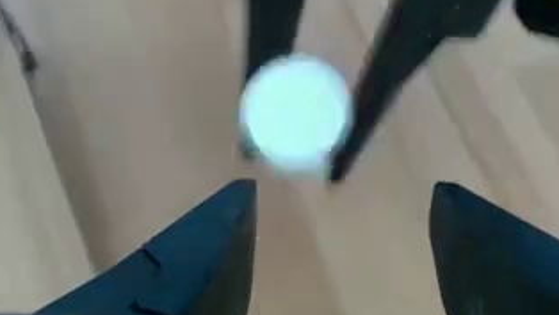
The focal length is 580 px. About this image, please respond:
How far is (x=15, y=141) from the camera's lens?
24.4 cm

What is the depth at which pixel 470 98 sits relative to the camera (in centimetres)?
32.2

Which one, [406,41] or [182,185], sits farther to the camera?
[182,185]

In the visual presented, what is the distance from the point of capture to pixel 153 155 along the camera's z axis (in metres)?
0.294

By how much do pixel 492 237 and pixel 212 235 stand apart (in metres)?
0.038

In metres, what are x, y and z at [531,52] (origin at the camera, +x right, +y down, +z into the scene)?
(0.151, -0.063, 0.337)

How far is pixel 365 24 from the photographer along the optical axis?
1.088ft

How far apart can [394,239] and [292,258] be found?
2.05 inches

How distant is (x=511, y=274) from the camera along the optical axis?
72mm

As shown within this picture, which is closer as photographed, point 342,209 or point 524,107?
point 342,209

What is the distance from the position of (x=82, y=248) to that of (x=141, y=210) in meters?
0.053

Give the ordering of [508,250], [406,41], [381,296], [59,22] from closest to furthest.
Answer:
[508,250] < [406,41] < [381,296] < [59,22]

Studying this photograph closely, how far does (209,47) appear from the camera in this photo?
317mm

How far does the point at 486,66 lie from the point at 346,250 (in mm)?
139

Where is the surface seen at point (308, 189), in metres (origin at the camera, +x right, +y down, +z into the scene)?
(0.015, 0.016, 0.296)

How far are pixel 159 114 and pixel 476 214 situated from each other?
23.6 centimetres

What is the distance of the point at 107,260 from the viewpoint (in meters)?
0.274

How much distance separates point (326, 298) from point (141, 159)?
0.113m

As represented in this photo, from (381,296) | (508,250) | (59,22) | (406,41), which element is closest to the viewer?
(508,250)

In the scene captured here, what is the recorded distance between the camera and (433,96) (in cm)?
32.0

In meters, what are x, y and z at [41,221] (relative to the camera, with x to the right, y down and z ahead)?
(-0.095, 0.025, 0.235)

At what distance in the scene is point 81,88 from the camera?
301 millimetres

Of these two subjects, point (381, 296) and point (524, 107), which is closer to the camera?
point (381, 296)
